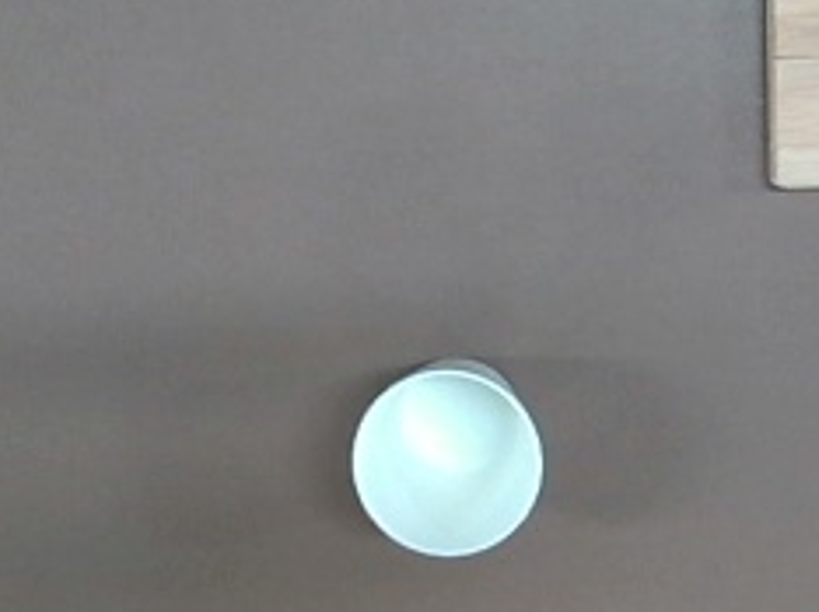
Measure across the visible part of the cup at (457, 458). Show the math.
True span ≈ 7.6 cm
Endpoints: (355, 458), (540, 458)
Apparent span = 540 - 355 = 185 px
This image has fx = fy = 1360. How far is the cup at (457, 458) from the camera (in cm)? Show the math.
Depth = focal length × true span / apparent span = 1360 × 7.6 / 185 = 55.9 cm
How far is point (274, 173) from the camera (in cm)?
60.1
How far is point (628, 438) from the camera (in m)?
0.623
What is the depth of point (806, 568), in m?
0.634
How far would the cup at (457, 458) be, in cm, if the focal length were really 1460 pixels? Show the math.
Depth = focal length × true span / apparent span = 1460 × 7.6 / 185 = 60.0 cm
